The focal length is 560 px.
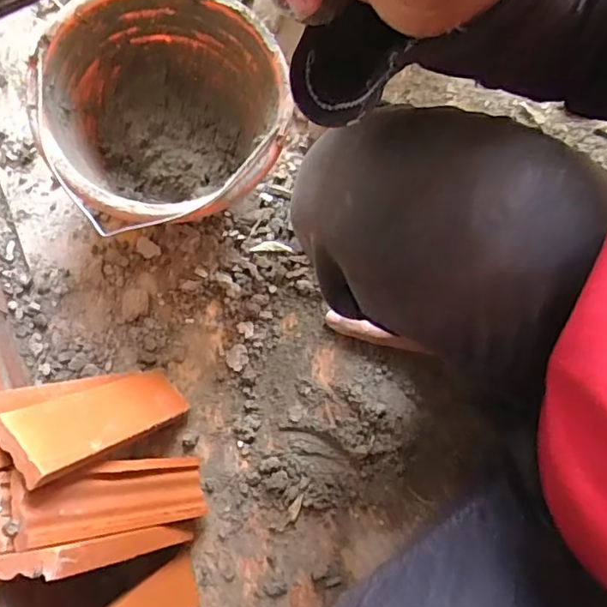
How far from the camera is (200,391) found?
645 millimetres

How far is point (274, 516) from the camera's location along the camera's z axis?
2.055ft

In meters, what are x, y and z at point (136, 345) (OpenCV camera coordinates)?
(-0.194, 0.048, 0.641)

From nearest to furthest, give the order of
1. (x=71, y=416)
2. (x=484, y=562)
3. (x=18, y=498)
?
(x=484, y=562) → (x=18, y=498) → (x=71, y=416)

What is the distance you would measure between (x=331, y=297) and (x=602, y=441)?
162 mm

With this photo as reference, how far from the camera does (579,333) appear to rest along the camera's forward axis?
298 mm

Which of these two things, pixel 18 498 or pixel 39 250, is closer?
pixel 18 498

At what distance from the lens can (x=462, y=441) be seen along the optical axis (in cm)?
65.7

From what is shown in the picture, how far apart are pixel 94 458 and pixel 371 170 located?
1.133ft

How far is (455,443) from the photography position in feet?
2.155

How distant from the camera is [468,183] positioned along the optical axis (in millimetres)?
304

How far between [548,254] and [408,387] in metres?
0.359

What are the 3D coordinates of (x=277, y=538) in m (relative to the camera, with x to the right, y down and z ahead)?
(-0.030, 0.259, 0.623)

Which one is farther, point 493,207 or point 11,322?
point 11,322

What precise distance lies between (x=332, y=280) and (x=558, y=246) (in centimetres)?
13.0

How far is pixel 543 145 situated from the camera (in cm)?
33.7

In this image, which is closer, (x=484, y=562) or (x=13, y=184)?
(x=484, y=562)

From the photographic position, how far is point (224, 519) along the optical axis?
62.1 cm

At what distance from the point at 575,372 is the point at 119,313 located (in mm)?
494

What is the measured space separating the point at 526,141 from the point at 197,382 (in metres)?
0.441

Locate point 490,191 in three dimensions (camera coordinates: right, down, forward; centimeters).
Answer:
(9.9, -6.0, 30.9)

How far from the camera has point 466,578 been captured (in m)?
0.361

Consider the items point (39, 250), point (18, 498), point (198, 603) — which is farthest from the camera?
point (39, 250)
